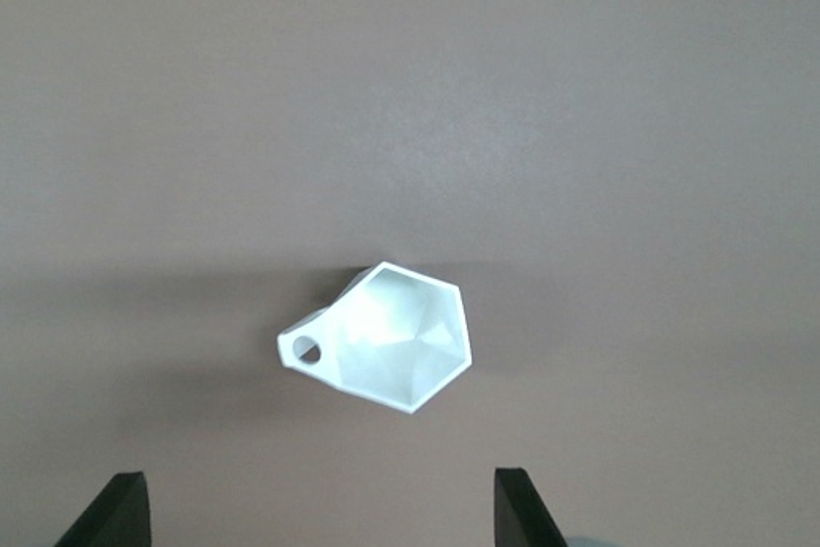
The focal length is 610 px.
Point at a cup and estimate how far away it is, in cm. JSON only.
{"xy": [391, 334], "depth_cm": 41.6}
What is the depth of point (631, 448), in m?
0.442
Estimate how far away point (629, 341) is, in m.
0.435
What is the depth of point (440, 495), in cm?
44.6
